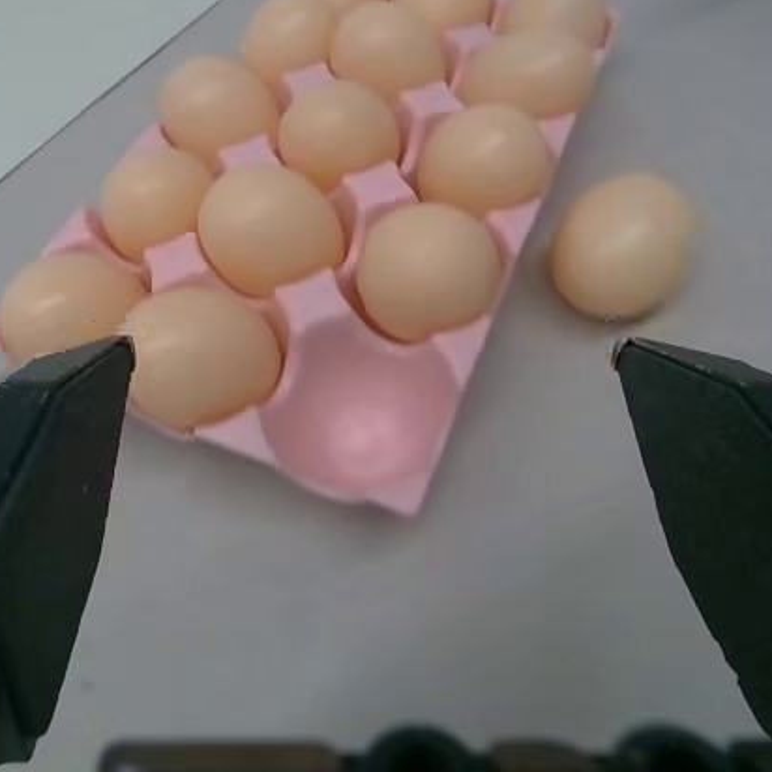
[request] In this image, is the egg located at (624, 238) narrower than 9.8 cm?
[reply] Yes
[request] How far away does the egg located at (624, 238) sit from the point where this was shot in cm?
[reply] Somewhere near 19.4 cm.
